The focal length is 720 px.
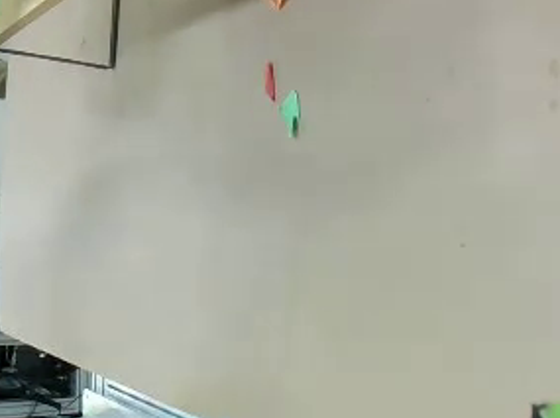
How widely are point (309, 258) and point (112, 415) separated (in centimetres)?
61.2

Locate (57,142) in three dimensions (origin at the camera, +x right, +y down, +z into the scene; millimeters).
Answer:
(-311, -96, 971)

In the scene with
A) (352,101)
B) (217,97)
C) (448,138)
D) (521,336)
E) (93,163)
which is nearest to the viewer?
(521,336)

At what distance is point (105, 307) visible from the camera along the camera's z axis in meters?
0.816

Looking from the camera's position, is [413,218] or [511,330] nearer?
[511,330]

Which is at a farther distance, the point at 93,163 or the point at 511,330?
the point at 93,163

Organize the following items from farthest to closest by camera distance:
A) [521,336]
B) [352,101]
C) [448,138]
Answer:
[352,101] → [448,138] → [521,336]

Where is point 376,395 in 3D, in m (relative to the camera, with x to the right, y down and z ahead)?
(0.068, 0.129, 0.481)

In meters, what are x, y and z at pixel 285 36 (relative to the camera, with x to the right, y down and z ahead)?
(0.006, -0.146, 0.593)

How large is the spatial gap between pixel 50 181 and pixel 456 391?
716 millimetres

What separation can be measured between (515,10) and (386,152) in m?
0.135

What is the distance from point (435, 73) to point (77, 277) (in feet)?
1.916

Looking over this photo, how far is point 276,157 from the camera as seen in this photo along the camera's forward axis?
1.936 feet

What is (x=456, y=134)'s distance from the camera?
1.469ft

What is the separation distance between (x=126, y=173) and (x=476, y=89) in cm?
47.3

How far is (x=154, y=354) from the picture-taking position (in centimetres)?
72.2

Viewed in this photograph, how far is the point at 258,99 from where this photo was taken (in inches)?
24.25

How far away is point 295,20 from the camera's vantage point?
582mm

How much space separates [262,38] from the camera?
24.37 inches

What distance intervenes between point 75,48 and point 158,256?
38.8cm

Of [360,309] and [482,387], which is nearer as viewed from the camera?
[482,387]

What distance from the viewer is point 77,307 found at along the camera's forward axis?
0.880 m

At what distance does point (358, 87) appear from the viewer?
0.520 meters
